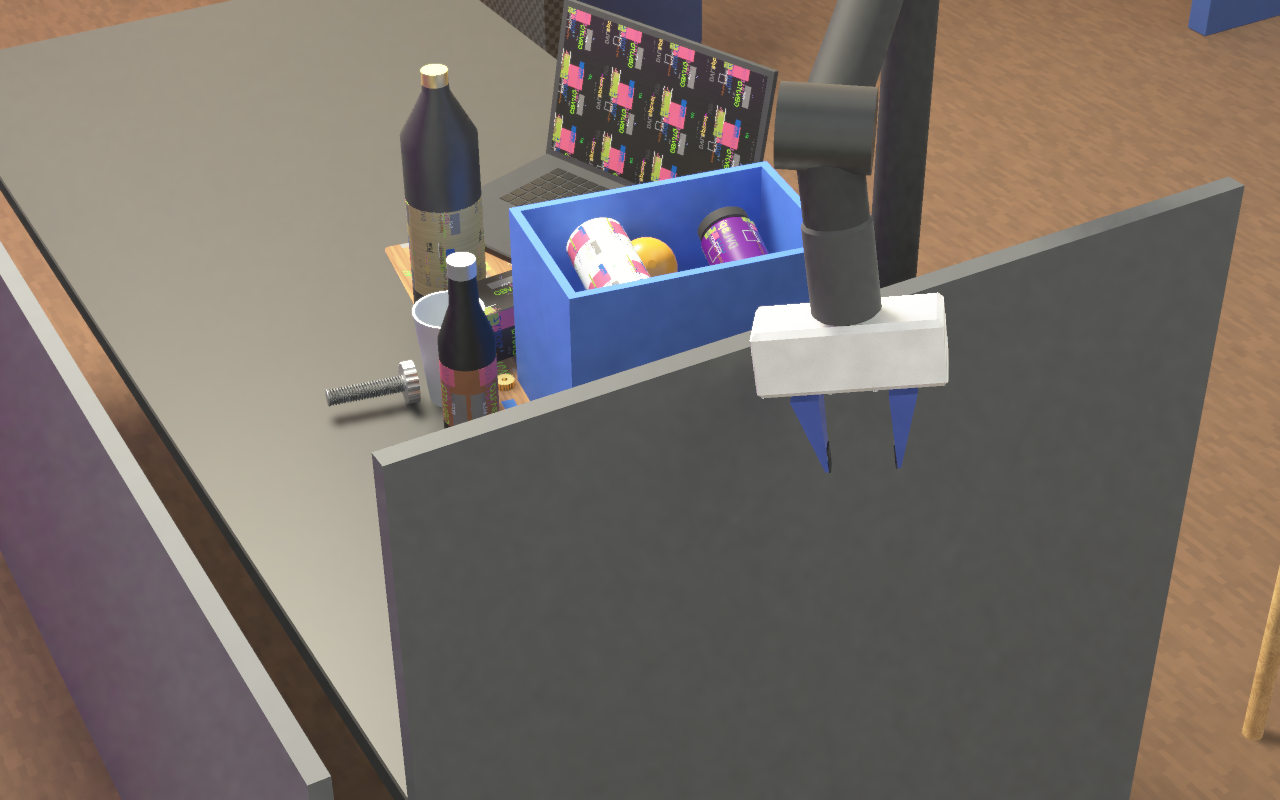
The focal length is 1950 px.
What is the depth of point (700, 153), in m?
2.47
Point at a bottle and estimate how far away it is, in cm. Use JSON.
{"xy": [466, 348], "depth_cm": 200.1}
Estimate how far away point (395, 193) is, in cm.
258.1
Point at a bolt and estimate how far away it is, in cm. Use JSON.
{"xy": [380, 387], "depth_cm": 214.7}
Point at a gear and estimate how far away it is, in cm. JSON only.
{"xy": [506, 382], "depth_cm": 218.9}
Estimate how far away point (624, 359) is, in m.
1.99
